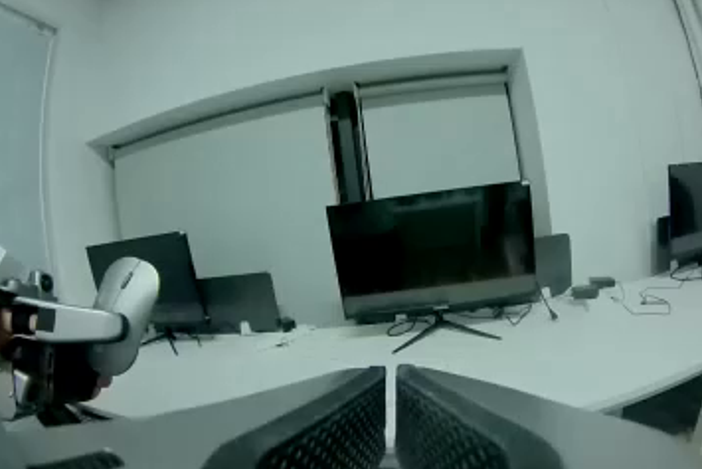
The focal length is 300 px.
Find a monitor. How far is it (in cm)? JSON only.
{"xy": [457, 250], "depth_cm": 87.4}
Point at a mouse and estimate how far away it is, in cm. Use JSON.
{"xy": [131, 283], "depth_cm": 21.5}
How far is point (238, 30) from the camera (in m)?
1.08
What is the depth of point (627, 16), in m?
1.05
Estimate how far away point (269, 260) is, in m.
1.29
